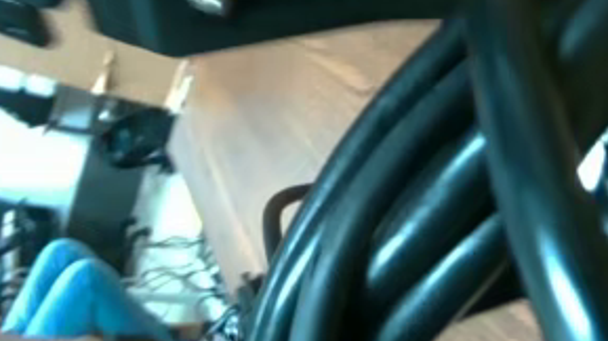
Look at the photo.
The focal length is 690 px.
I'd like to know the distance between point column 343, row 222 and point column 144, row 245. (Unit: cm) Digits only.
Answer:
364.4
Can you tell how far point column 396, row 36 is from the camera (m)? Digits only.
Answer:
0.485
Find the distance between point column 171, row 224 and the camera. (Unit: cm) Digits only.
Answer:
344.2
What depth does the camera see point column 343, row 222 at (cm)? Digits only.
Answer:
7.6
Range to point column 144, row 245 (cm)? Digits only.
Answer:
360.2
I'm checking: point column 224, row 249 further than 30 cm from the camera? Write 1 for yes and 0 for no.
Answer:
1
